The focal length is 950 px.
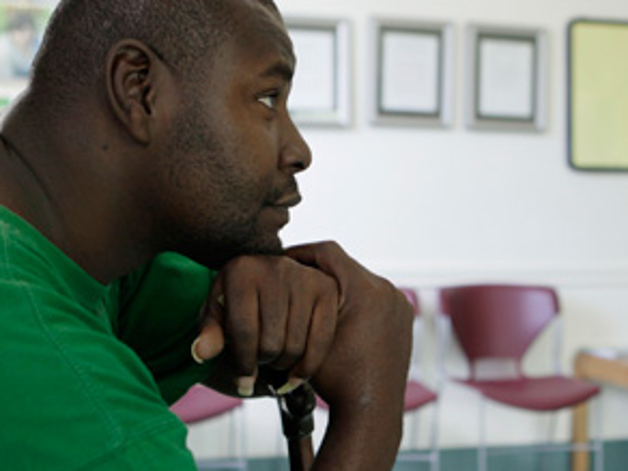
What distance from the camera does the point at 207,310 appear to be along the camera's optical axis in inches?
33.5

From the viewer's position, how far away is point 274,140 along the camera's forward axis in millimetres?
814

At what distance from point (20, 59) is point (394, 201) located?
1.65m

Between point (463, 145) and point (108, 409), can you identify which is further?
point (463, 145)

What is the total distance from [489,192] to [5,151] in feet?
11.8

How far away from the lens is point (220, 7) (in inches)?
30.9

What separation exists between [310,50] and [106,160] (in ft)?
11.0

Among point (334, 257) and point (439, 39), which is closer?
point (334, 257)

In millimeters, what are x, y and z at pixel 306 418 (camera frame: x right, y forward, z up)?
(-7, 966, -187)

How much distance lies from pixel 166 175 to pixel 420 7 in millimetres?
3553

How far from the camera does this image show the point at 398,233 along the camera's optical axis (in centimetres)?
414

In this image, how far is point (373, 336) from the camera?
0.86 m

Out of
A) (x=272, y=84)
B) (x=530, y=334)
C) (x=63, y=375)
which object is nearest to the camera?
(x=63, y=375)

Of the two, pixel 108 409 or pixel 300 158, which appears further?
pixel 300 158

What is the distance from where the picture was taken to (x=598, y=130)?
14.2 feet

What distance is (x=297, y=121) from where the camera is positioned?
4.07 meters

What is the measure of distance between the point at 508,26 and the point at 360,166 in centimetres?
94

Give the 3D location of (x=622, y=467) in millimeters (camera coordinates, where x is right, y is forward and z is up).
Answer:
(1447, 4351, -1089)

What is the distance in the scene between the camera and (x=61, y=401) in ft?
1.84

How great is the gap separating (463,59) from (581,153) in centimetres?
71

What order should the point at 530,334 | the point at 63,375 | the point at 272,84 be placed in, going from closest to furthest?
the point at 63,375 → the point at 272,84 → the point at 530,334

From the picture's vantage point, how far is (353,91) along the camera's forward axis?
162 inches

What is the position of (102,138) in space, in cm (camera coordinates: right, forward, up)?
(-17, 79, 8)
